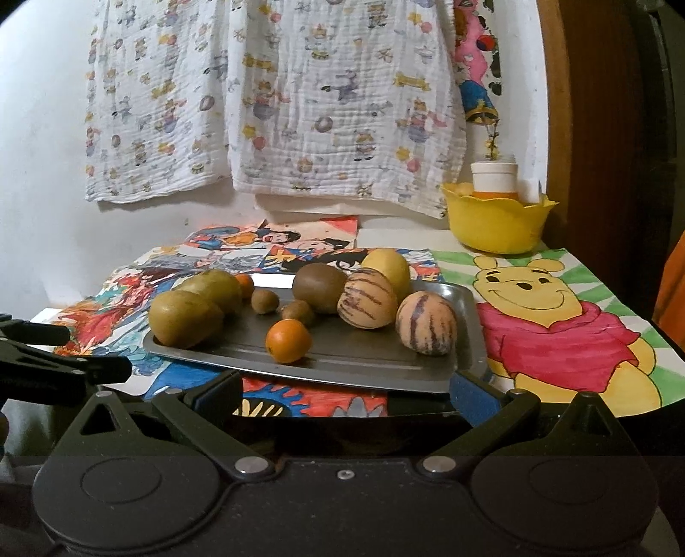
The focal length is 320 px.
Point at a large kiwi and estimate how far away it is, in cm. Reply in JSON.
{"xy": [320, 286], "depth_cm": 30.4}
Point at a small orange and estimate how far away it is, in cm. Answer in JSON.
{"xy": [288, 341], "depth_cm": 23.3}
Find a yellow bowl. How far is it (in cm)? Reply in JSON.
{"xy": [496, 225], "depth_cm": 44.3}
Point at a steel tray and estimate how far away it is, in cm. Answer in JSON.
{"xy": [363, 364], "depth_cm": 24.4}
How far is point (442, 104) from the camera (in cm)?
49.9
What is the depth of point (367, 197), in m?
0.61
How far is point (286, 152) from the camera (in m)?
0.58
